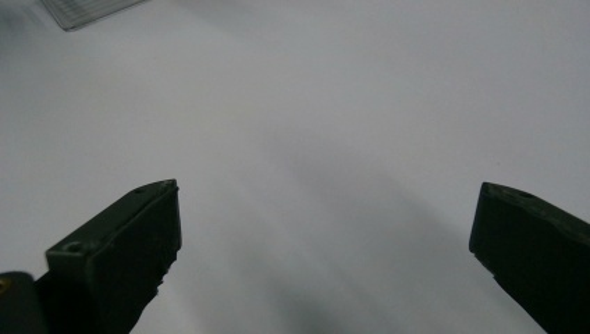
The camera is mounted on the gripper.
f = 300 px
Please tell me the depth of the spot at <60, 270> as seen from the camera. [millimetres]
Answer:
53 millimetres, roughly.
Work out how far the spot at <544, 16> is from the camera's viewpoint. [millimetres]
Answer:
Roughly 250 millimetres from the viewpoint.
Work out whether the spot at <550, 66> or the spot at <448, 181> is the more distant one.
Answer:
I'd go with the spot at <550, 66>.
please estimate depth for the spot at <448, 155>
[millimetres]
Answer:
The camera is 175 millimetres from the spot at <448, 155>.
